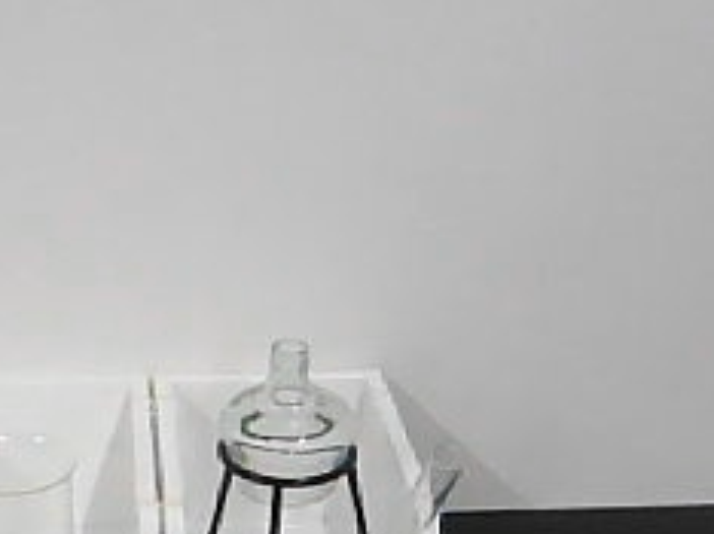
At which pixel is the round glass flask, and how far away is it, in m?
(291, 443), 0.899 m
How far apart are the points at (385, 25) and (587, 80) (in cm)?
13.6
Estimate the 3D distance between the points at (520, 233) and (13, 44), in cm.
34.4
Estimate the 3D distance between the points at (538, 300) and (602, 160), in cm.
9.9
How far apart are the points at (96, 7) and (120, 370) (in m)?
0.237
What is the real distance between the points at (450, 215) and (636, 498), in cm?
25.8
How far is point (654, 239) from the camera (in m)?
0.989
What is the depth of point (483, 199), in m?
0.964
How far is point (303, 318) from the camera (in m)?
0.994
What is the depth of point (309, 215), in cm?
96.4
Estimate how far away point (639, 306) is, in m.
1.004
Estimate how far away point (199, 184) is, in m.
0.953
